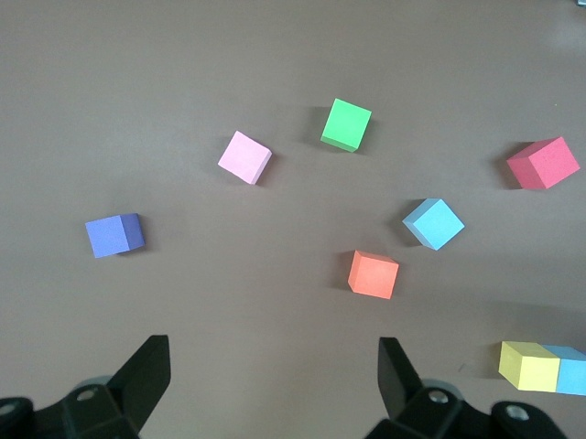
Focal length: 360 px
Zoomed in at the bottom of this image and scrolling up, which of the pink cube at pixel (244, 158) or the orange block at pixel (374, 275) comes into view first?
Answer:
the orange block
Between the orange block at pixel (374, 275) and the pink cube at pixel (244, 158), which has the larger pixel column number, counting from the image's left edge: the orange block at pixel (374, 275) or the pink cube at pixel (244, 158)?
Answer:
the orange block
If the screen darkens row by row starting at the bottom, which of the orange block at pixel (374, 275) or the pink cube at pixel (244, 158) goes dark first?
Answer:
the orange block
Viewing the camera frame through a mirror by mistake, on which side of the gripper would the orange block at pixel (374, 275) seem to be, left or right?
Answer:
left
